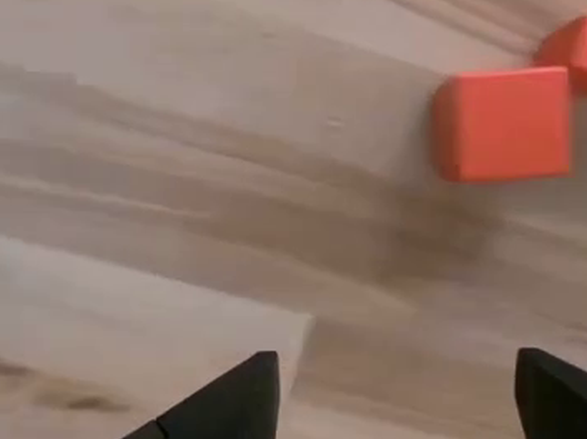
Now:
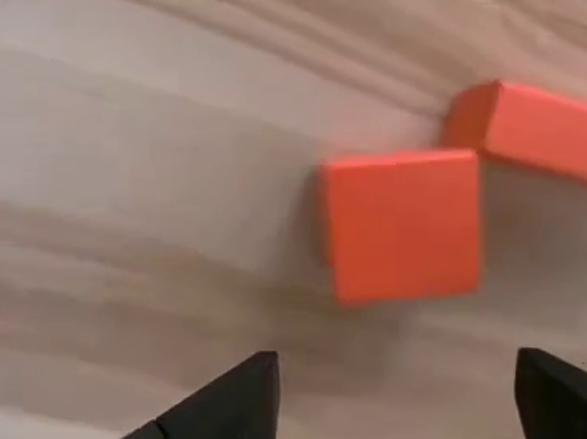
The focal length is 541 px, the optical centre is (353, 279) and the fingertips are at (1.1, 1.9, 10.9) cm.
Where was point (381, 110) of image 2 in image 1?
[487, 49]
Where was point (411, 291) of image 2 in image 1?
[515, 174]
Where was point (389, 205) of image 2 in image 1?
[503, 105]
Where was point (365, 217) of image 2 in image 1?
[485, 113]
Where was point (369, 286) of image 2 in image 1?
[483, 169]
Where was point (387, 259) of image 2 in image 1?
[500, 145]
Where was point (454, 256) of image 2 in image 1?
[549, 149]
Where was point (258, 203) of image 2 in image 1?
[389, 120]
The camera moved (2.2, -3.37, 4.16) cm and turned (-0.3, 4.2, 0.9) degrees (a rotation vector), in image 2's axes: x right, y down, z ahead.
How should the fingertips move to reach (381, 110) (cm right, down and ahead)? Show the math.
Match in image 1: (487, 49)
Lens distortion: small
With the camera's turn undone = (487, 49) rotated by (0.3, -4.2, -0.9) degrees = (442, 47)
Parallax in y = 47 - 110 = -63 px
Pixels from centre = 47 - 279 = -232 px
Depth = (focal length * move down - pixels from centre * move ahead) / parallax = (541 * (-3.37) - (-232) * 4.16) / (-63) = (-1823.17 - (-965.12)) / (-63) = -858.05 / (-63) = 13.6 cm
Right of the camera = (x - centre x) * depth / focal length = (381 - 353) * 13.6 / 541 = 0.7 cm
Down from the camera = (y - centre y) * depth / focal length = (110 - 279) * 13.6 / 541 = -4.2 cm
Offset = (right, down, depth) - fingertips = (0.7, -4.2, 13.6) - (1.1, 1.9, 10.9) = (-0.4, -6.1, 2.7) cm
Between the fingers? no
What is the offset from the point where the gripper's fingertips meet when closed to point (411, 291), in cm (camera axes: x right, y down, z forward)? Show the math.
Match in image 1: (515, 174)
Lens distortion: small
With the camera's turn undone = (515, 174) rotated by (0.3, -4.2, -0.9) degrees = (471, 171)
Parallax in y = 171 - 291 = -120 px
Pixels from centre = 171 - 279 = -108 px
Depth = (focal length * move down - pixels from centre * move ahead) / parallax = (541 * (-3.37) - (-108) * 4.16) / (-120) = (-1823.17 - (-449.28)) / (-120) = -1373.89 / (-120) = 11.4 cm
Right of the camera = (x - centre x) * depth / focal length = (411 - 353) * 11.4 / 541 = 1.2 cm
Down from the camera = (y - centre y) * depth / focal length = (291 - 279) * 11.4 / 541 = 0.3 cm
Offset = (right, down, depth) - fingertips = (1.2, 0.3, 11.4) - (1.1, 1.9, 10.9) = (0.1, -1.6, 0.5) cm
Between the fingers? maybe
